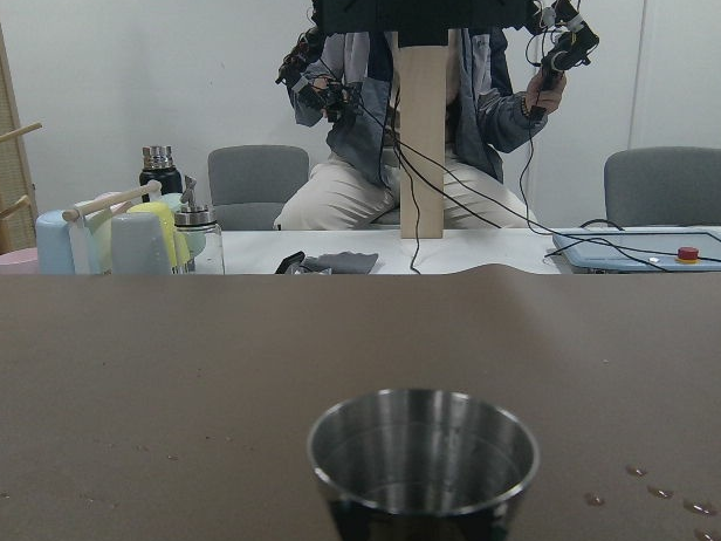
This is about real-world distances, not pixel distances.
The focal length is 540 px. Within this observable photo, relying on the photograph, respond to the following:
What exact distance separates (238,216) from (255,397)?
2044mm

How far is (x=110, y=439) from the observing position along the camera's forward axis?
31.7 centimetres

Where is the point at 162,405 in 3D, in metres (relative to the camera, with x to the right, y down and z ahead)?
(-0.129, 0.088, 0.353)

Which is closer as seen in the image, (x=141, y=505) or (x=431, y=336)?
(x=141, y=505)

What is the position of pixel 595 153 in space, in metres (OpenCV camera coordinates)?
(1.025, -0.509, 2.392)

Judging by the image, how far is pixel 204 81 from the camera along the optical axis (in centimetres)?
235.8

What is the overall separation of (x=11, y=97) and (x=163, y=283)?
4.907 feet

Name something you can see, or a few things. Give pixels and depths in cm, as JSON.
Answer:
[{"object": "table", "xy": [251, 427], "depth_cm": 32.5}]

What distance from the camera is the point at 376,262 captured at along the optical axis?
1031mm

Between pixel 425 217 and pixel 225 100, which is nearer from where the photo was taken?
pixel 425 217

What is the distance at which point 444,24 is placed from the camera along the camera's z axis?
1.075 meters

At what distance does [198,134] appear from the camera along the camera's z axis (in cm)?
242.4

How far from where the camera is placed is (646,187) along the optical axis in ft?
5.734

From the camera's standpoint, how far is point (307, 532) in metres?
0.244

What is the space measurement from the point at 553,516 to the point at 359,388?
15.2 centimetres

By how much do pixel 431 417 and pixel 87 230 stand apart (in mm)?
601

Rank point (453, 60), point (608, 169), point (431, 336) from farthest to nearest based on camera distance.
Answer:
point (608, 169), point (453, 60), point (431, 336)

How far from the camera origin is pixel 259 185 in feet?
7.691
